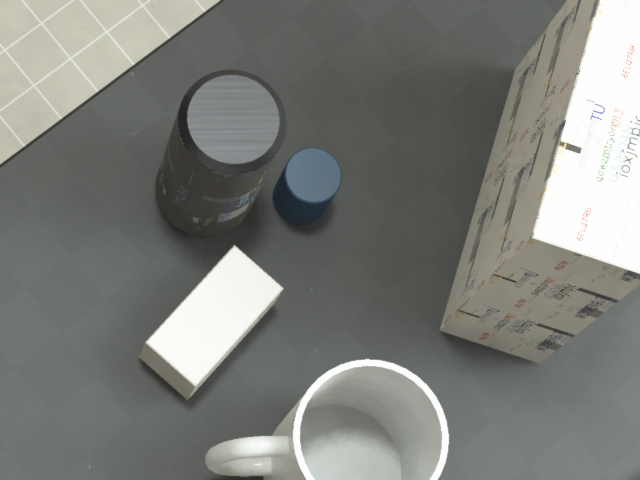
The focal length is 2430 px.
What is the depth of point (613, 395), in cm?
131.3
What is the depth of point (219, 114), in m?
1.176
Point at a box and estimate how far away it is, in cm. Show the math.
Location: (210, 322)
Opposite edges: (161, 376), (259, 267)
Size in pixels = √((259 − 161)² + (376 − 267)²) = 147 px
Actual size ≈ 7.6 cm
Depth = focal length × actual size / size in pixels = 2430 × 7.6 / 147 = 125.6 cm
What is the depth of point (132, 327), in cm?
128.1
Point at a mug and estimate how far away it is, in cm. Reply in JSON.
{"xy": [348, 431], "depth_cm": 128.2}
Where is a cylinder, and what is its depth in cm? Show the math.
Location: (307, 186)
Opposite edges: (282, 173), (331, 200)
Size in pixels = √((331 − 282)² + (200 − 173)²) = 56 px
Actual size ≈ 2.9 cm
Depth = focal length × actual size / size in pixels = 2430 × 2.9 / 56 = 125.8 cm
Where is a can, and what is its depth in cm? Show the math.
Location: (219, 152)
Opposite edges: (170, 137), (269, 169)
Size in pixels = √((269 − 170)² + (169 − 137)²) = 104 px
Actual size ≈ 5.2 cm
Depth = focal length × actual size / size in pixels = 2430 × 5.2 / 104 = 121.5 cm
